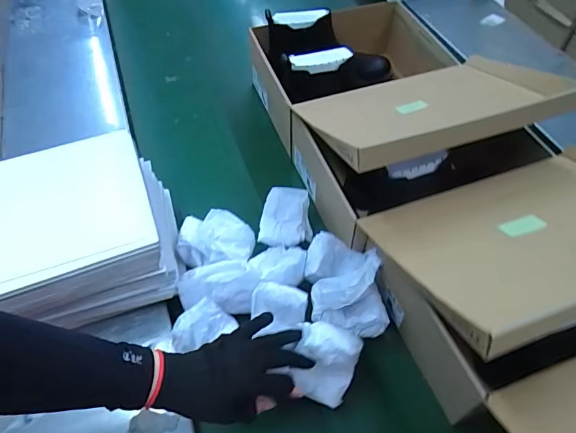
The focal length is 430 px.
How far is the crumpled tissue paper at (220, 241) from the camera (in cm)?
64.7
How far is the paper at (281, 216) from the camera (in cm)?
69.5
